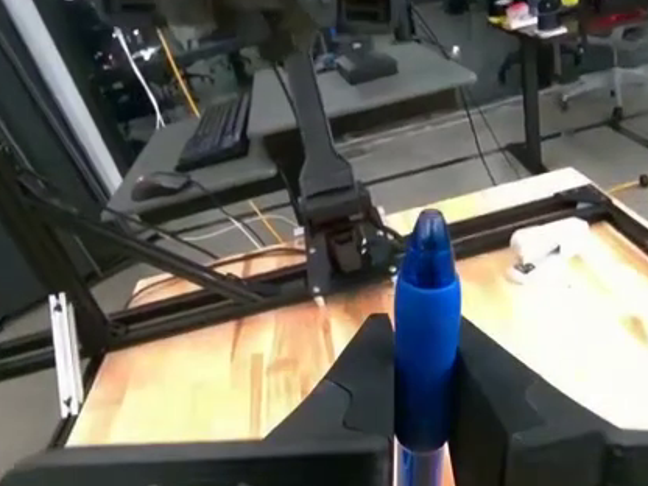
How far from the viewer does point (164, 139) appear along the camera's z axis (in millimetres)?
1345

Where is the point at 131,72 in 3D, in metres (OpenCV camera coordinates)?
(-1.252, -1.120, 3.453)

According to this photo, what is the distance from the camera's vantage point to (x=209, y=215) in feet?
3.412

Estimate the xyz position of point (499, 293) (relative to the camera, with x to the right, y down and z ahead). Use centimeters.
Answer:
(21.9, 6.3, 61.0)

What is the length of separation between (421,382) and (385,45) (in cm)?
137.6

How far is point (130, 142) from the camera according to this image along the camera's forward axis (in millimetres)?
3609

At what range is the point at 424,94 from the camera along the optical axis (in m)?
0.980

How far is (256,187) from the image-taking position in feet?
3.390

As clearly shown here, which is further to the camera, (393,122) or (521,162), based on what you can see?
(521,162)

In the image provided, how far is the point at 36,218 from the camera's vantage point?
624 mm

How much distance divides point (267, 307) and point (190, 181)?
1.424 feet

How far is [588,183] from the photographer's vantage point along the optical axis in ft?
2.462

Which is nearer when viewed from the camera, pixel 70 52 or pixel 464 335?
pixel 464 335

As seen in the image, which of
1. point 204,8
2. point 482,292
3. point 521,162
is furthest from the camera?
point 521,162

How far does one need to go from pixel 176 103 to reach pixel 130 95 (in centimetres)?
29.4

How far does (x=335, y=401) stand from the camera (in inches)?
2.65

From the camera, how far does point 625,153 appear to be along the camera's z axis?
271.8 centimetres

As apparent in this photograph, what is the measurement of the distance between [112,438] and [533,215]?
620 millimetres

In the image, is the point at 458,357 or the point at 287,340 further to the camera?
the point at 287,340

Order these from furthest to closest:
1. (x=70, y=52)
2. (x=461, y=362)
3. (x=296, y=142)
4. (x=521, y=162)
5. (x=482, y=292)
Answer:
(x=70, y=52)
(x=521, y=162)
(x=296, y=142)
(x=482, y=292)
(x=461, y=362)

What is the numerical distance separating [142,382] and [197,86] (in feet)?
10.438

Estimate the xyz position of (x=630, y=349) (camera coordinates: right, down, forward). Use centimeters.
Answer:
(31.2, 10.9, 48.2)

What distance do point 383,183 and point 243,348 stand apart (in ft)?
8.232
